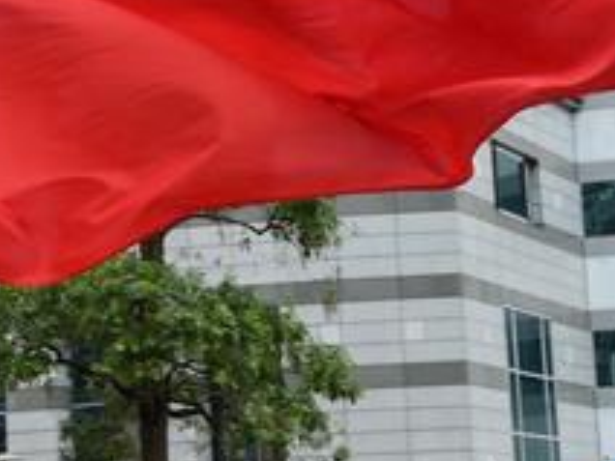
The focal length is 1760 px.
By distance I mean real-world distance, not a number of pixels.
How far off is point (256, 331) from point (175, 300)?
1281 millimetres

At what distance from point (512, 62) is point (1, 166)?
6.44 feet

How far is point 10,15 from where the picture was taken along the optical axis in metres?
6.93

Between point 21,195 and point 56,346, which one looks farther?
point 56,346

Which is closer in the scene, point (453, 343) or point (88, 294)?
point (88, 294)

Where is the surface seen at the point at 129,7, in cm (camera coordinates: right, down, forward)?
(-73, -92, 718)

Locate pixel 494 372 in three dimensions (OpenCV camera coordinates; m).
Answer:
(3.98, 3.04, 38.15)

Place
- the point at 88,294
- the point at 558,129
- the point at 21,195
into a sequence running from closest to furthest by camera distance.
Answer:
the point at 21,195, the point at 88,294, the point at 558,129

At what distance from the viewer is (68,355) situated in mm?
30230

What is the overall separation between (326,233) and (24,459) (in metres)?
15.3

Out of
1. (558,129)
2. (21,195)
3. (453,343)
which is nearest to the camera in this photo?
(21,195)

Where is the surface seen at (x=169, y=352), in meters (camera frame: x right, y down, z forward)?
(-1.99, 1.76, 25.28)

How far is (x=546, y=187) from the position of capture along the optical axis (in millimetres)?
42625

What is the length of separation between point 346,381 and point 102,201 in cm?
2057

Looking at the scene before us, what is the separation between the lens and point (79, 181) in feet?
21.2

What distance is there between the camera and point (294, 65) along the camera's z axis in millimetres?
7054

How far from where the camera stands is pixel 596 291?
43942mm

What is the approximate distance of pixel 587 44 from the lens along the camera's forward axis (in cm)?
653

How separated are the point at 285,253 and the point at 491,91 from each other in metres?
30.2

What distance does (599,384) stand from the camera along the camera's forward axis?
4364cm

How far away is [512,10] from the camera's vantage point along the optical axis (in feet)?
22.3

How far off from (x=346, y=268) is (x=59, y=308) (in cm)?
1290
